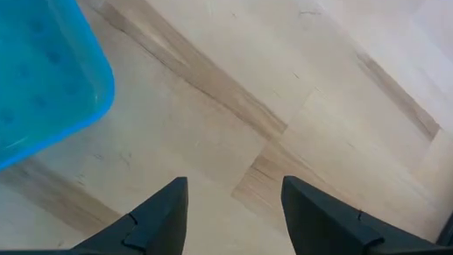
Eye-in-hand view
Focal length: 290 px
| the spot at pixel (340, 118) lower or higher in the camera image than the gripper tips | higher |
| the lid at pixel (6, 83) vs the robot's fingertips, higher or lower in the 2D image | higher |
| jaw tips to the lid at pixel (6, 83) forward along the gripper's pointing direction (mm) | 47 |
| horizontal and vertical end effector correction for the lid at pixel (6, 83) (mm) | 115 left; 35 up |
